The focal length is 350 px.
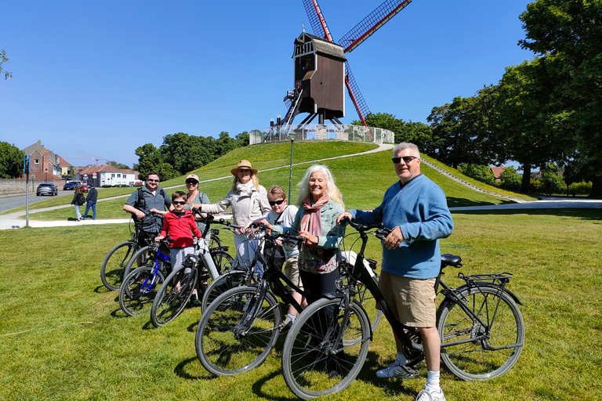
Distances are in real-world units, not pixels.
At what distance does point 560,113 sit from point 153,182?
21.9 meters

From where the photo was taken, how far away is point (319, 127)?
4234cm

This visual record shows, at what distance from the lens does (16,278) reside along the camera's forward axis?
6930 millimetres

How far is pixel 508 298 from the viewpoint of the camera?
3375 millimetres

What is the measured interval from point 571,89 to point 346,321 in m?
20.9

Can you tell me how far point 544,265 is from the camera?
24.4 feet

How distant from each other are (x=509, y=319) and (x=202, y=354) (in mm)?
2998

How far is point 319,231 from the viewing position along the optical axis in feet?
11.3

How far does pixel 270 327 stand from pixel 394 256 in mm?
1486

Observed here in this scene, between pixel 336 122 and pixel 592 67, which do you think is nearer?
pixel 592 67

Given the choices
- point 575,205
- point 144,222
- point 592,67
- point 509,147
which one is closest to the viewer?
point 144,222

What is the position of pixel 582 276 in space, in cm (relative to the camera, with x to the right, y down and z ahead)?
(520, 141, 652)

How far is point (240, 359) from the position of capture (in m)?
3.62

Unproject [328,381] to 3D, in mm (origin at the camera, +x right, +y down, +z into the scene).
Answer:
(259, 1689, 3289)

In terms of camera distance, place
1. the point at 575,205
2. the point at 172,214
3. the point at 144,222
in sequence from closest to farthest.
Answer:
the point at 172,214 < the point at 144,222 < the point at 575,205

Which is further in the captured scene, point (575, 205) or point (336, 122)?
point (336, 122)

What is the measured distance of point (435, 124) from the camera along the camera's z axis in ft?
201

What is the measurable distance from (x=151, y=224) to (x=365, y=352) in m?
4.51

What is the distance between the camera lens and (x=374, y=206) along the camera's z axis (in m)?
21.4

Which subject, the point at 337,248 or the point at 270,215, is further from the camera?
the point at 270,215

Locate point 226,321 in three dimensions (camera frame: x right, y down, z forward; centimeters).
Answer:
(-73, 119, 347)

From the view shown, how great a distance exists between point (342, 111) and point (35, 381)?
42.8m

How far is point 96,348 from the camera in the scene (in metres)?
4.10
